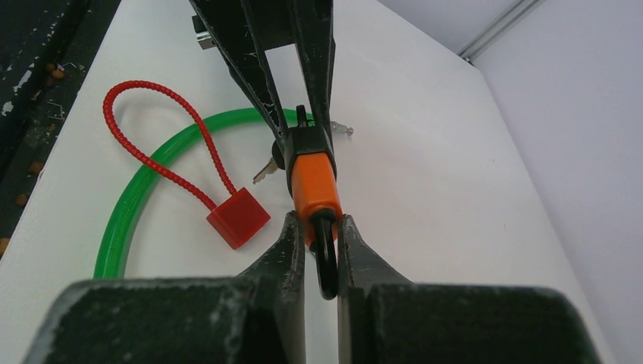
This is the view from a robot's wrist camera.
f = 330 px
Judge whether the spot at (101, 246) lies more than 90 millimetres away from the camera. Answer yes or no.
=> Yes
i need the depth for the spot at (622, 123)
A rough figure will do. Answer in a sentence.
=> From the lens, the spot at (622, 123) is about 537 millimetres away.
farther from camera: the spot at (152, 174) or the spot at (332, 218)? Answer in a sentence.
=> In this photo, of the spot at (152, 174) and the spot at (332, 218), the more distant one is the spot at (152, 174).
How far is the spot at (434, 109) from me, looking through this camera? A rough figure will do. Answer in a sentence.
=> From the viewpoint of this photo, the spot at (434, 109) is 535 millimetres away.
